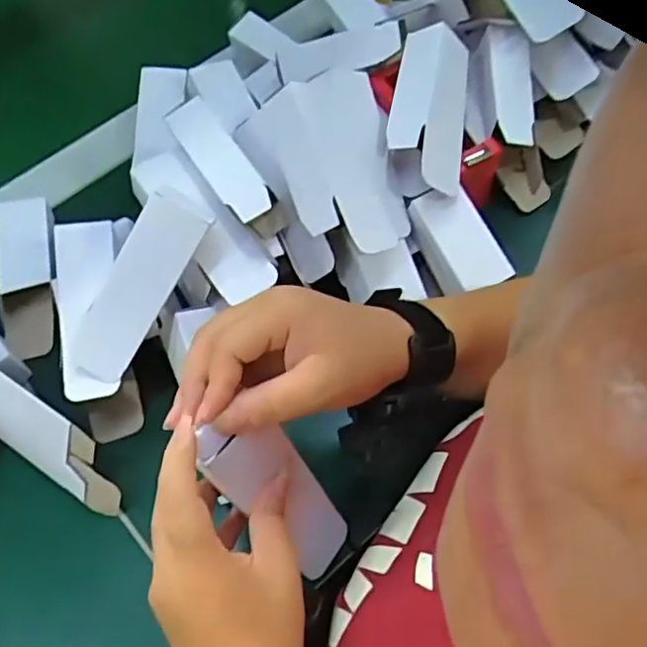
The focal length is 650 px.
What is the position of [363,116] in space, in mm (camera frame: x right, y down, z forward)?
(33, -169, 531)

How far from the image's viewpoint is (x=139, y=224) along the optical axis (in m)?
0.43

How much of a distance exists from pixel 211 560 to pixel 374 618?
3.57 inches

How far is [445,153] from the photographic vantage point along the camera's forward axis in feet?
1.56

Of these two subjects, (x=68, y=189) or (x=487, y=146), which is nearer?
(x=487, y=146)

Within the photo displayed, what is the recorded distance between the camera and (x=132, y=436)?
0.50m

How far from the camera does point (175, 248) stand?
1.411ft

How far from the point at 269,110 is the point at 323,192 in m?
0.12

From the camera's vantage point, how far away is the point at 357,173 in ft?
1.89

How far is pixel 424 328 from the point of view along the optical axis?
345 millimetres

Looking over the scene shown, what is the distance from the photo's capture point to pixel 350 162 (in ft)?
1.85

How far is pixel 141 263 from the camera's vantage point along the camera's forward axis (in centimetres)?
43.9

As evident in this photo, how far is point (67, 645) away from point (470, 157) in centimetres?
48.1

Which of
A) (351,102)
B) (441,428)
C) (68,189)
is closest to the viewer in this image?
(441,428)

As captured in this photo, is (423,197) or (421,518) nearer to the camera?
(421,518)

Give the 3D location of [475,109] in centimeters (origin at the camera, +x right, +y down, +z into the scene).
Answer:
(11.6, -16.4, 49.7)

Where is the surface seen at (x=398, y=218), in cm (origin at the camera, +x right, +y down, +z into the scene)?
(5.6, -8.0, 49.0)

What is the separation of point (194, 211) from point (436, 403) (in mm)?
199

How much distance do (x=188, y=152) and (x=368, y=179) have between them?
0.580ft

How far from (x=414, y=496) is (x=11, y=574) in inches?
12.50

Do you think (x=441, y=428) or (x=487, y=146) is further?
(x=487, y=146)

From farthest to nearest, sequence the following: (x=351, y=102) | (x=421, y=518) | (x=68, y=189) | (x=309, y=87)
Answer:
1. (x=68, y=189)
2. (x=351, y=102)
3. (x=309, y=87)
4. (x=421, y=518)

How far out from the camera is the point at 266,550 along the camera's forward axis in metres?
0.32
